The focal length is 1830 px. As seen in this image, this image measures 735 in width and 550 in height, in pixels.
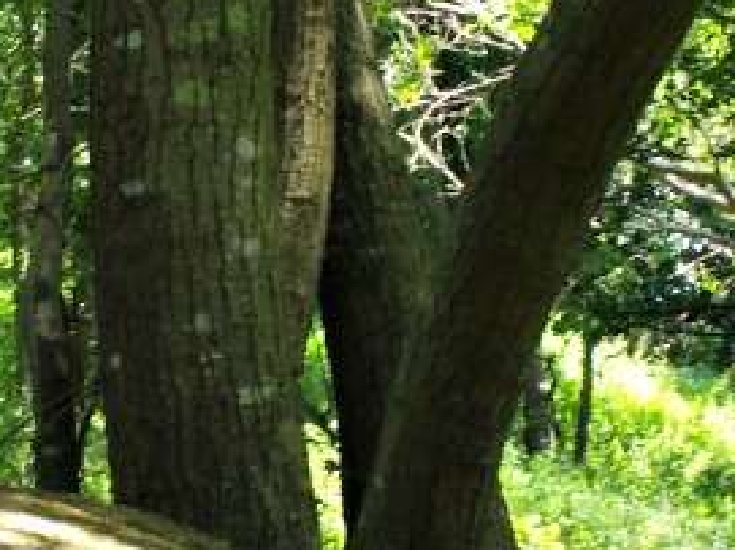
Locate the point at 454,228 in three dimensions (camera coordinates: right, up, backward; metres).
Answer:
(0.21, 0.11, -4.52)

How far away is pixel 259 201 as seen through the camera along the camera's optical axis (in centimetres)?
509

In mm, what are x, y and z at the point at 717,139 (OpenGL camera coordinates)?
(2228, 866, -11971)

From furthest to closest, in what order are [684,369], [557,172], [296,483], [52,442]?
[684,369], [52,442], [296,483], [557,172]

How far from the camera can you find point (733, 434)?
25.0 metres

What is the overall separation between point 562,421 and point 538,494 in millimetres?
7933

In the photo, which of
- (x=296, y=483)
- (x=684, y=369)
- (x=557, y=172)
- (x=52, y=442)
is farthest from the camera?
(x=684, y=369)

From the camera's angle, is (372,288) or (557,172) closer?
(557,172)

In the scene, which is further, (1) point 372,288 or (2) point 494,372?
(1) point 372,288

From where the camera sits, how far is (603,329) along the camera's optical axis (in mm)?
11700

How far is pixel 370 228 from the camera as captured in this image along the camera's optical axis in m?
5.77

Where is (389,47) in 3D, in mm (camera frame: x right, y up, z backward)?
(148, 1592, -12901)

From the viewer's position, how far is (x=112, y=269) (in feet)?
16.7

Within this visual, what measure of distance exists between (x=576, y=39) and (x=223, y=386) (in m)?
1.44

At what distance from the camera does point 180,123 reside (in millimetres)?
5026

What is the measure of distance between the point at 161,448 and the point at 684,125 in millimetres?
6163

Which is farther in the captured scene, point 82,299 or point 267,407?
point 82,299

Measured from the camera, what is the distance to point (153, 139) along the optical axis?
5.03 meters

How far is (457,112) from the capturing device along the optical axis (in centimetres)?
1491

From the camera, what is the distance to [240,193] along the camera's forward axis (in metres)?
5.06

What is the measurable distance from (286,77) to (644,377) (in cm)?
2481

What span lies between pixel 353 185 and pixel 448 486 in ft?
4.37

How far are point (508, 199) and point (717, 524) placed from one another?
1457 centimetres
